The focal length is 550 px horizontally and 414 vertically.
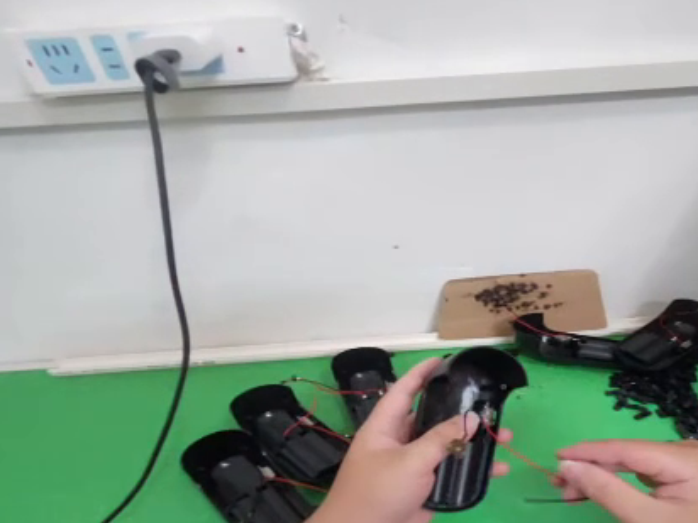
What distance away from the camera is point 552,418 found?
0.452 metres

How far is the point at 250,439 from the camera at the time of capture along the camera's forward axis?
44.4 centimetres

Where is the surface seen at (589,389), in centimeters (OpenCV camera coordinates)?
(23.4, 16.6, 48.6)

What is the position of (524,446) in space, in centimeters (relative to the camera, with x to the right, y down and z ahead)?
(14.9, 21.2, 42.4)

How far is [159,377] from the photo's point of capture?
0.596 meters

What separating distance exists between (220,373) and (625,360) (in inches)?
16.43

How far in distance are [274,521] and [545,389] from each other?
28.8cm

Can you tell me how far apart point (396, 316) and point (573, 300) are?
196 mm

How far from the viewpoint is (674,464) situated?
9.53 inches

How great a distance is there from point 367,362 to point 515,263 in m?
0.207

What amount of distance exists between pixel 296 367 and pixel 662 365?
1.231 feet

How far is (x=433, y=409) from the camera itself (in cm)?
32.8

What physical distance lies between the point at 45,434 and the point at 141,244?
26.0 centimetres

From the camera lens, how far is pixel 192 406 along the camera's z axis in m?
0.540

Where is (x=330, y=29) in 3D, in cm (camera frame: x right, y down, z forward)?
(-0.9, -21.1, 44.2)

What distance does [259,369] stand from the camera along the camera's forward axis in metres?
0.587

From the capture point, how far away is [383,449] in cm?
29.3

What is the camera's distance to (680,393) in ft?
1.494
